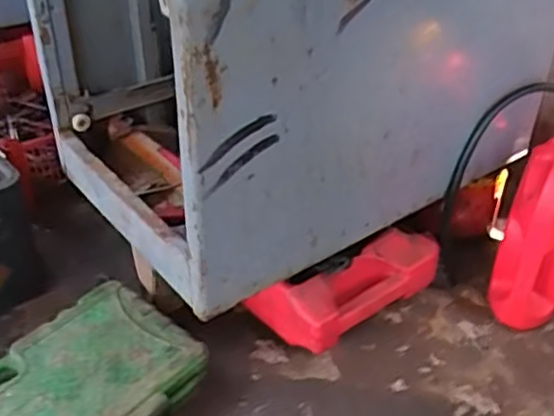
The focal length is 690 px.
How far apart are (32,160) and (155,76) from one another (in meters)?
0.350

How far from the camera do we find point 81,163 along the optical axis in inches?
38.19

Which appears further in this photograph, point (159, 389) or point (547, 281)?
point (547, 281)

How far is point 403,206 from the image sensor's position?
0.957 m

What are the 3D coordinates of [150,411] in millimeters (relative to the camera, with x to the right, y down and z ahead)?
(-157, 254, 862)

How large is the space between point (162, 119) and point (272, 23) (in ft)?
1.602

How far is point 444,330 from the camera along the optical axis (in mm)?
1045

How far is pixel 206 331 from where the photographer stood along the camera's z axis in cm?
106.4

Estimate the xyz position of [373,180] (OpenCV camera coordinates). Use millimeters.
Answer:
(123, -35, 870)

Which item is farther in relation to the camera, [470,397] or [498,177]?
[498,177]

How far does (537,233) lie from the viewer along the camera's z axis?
0.933m

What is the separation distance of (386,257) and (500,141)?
25.3 cm

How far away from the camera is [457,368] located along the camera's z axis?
98.7 centimetres

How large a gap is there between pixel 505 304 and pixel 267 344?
36.8 cm

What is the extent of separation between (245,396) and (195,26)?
0.543 metres

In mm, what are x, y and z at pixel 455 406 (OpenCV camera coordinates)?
(247, 275, 938)

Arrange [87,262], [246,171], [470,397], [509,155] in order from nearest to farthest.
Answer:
[246,171] < [470,397] < [509,155] < [87,262]

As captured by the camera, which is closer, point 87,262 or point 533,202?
point 533,202

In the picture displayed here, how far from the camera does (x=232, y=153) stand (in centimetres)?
71.1

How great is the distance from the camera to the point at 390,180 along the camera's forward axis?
894mm

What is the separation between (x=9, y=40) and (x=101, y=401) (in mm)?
959

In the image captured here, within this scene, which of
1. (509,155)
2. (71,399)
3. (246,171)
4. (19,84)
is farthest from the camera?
(19,84)

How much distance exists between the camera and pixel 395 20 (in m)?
0.753
